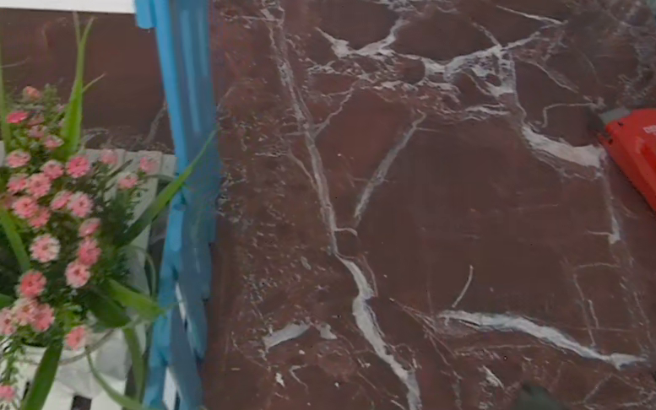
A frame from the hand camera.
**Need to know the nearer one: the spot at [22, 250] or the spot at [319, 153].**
The spot at [22, 250] is nearer the lens.

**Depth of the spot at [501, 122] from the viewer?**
Depth: 0.517 metres.

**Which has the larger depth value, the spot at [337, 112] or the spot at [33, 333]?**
The spot at [337, 112] is further away.

